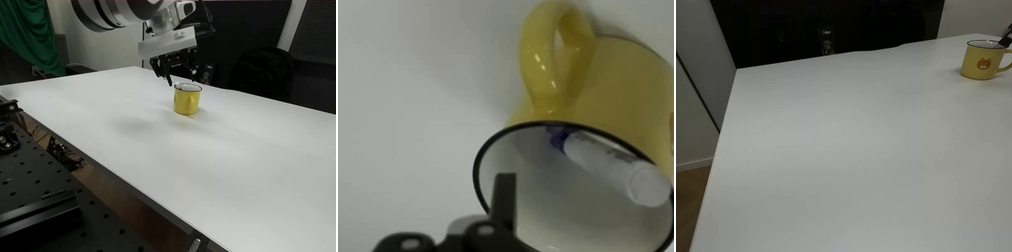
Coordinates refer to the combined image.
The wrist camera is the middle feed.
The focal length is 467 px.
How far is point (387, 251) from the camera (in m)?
0.110
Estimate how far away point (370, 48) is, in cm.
31.0
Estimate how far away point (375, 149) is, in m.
0.382
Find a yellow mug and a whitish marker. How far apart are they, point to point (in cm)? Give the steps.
Yellow mug: pixel (627, 84), depth ≈ 21.1 cm
Whitish marker: pixel (606, 162), depth ≈ 19.3 cm
Offset across the image ≈ 3.7 cm
Depth offset = 21.1 − 19.3 = 1.8 cm
Straight-line distance = √(offset across the image² + depth offset²) = √(3.7² + 1.8²) = 4.1 cm
